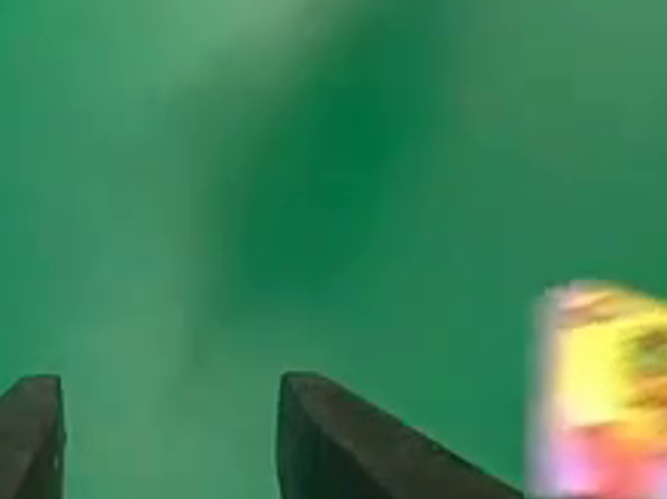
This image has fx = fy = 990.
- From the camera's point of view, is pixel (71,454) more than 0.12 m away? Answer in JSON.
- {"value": true}
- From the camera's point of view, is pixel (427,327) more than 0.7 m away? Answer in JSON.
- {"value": false}
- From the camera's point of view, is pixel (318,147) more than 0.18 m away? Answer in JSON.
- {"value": true}
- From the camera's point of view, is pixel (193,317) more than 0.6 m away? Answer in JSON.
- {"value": false}
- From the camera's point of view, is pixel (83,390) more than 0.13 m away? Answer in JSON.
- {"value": true}
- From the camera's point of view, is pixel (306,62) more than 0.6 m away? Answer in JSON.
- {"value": false}
